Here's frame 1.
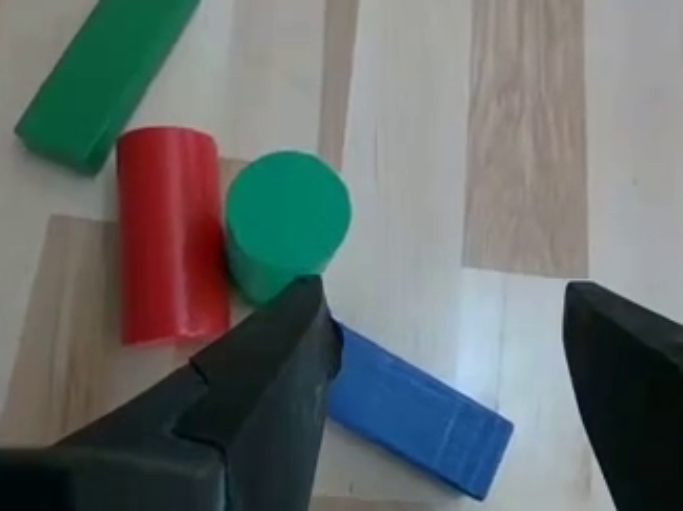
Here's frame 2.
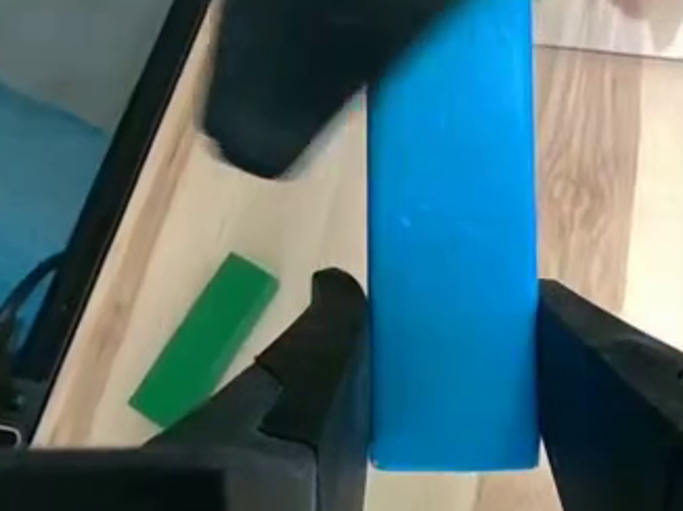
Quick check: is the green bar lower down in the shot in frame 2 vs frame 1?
yes
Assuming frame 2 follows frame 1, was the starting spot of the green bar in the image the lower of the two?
no
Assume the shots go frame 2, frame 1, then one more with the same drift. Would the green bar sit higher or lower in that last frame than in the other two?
higher
